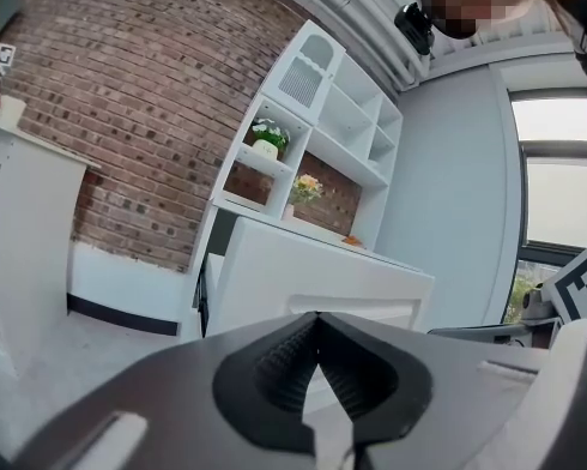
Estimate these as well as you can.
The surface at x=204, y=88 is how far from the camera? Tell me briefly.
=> It's 78.1 cm away.
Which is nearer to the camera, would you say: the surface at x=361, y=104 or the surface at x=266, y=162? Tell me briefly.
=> The closer one is the surface at x=266, y=162.
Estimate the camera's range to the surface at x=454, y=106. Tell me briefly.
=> Approximately 100.7 cm.
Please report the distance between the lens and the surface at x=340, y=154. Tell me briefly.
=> 96.5 cm or so.
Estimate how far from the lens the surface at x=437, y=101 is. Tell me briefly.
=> The camera is 115.1 cm from the surface at x=437, y=101.
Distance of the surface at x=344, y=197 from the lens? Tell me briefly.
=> The surface at x=344, y=197 sits about 136.9 cm away.
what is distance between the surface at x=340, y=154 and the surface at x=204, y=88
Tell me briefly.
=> Around 86.6 cm.
